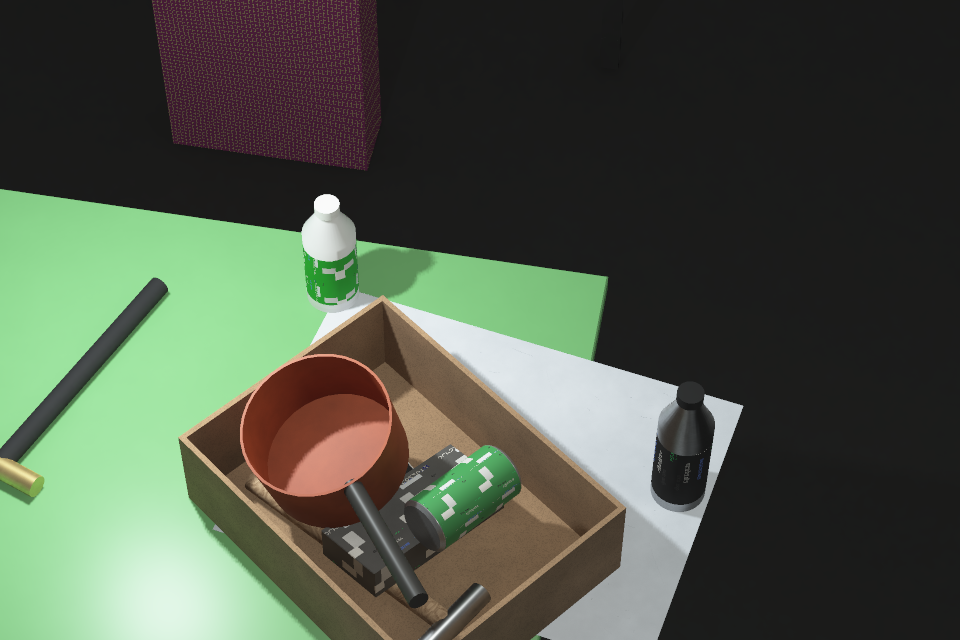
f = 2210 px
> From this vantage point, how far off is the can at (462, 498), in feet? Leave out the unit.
7.8
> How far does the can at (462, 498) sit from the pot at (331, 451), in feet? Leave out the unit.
0.6
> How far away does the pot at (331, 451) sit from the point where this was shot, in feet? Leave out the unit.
8.1
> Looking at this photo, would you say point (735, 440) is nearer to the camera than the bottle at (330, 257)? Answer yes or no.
No
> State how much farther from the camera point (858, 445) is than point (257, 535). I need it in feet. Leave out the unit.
4.0
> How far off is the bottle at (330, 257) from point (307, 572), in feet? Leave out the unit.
1.4
